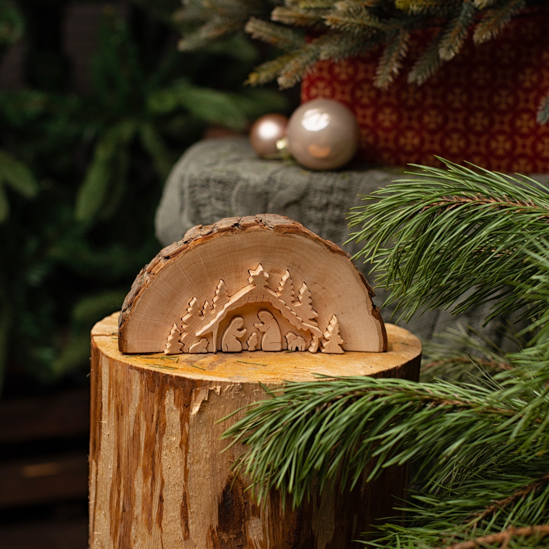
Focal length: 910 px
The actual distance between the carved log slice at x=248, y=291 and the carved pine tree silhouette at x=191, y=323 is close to 4.7cm.
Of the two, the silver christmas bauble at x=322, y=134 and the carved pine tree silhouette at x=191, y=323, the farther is the silver christmas bauble.
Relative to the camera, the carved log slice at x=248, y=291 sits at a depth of 63.6cm.
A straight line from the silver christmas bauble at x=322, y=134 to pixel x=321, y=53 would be 7.4cm long.
